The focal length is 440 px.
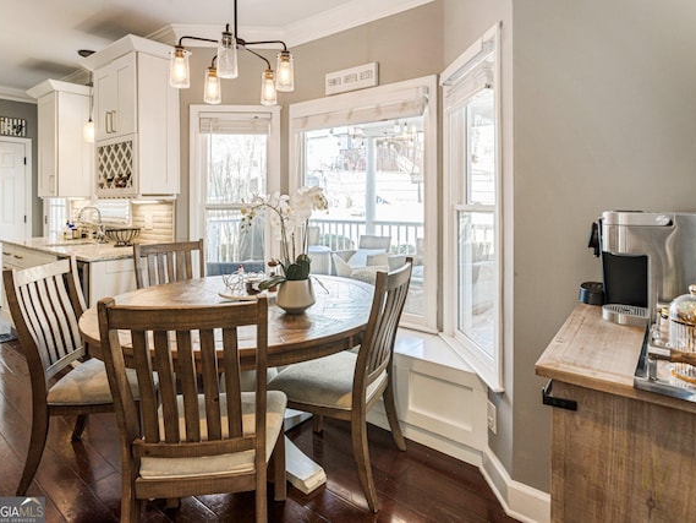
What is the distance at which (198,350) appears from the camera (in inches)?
60.1

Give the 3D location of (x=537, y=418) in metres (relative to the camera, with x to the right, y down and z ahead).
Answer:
(0.79, 0.65, 1.80)

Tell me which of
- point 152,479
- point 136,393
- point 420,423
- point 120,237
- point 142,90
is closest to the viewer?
point 152,479

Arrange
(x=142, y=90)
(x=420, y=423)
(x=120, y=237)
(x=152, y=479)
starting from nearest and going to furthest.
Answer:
(x=152, y=479)
(x=420, y=423)
(x=142, y=90)
(x=120, y=237)

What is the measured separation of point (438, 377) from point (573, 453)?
1.30m

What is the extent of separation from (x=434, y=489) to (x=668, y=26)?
2.06m

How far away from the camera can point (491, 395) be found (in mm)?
2080

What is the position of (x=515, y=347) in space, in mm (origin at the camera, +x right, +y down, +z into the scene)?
(716, 365, 1862)

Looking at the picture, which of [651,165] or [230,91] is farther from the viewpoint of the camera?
[230,91]

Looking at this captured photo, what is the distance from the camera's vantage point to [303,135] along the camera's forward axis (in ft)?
11.7

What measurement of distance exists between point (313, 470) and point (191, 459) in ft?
2.66

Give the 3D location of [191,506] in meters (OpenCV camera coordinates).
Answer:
(-0.67, 1.05, 1.91)

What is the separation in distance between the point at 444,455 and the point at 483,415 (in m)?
0.34

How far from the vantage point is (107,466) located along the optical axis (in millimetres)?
2207

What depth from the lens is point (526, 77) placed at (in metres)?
1.77

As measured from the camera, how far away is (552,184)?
68.5 inches

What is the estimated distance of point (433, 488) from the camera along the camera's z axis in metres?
2.04

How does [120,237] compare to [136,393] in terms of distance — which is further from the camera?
[120,237]

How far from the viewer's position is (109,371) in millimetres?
1323

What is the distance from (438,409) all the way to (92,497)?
1.67 meters

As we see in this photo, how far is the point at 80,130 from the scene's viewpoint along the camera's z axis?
4.69m

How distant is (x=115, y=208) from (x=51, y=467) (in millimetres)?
3118

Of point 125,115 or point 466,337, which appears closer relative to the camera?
point 466,337
